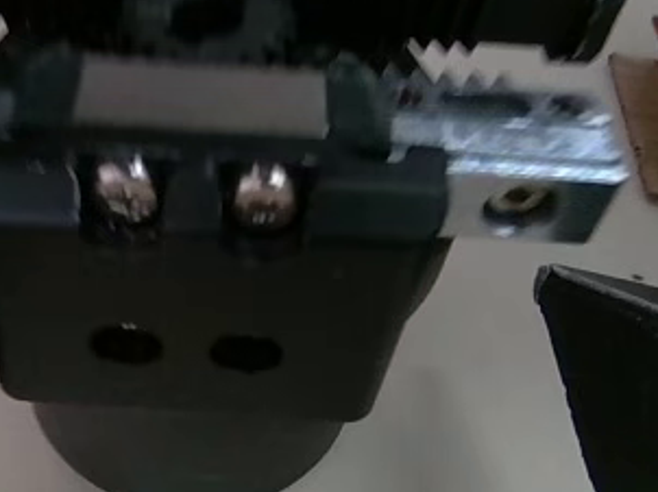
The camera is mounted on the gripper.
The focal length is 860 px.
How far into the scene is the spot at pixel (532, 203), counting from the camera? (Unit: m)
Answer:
0.074
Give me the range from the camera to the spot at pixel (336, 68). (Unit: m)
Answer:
0.072
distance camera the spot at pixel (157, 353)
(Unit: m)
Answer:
0.079
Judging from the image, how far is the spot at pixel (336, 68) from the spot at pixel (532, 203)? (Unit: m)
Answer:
0.020
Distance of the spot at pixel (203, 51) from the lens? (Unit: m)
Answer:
0.079
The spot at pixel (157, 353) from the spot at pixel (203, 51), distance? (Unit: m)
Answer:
0.029
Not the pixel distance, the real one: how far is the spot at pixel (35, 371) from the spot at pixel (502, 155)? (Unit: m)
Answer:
0.047
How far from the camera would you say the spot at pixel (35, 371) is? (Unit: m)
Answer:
0.079
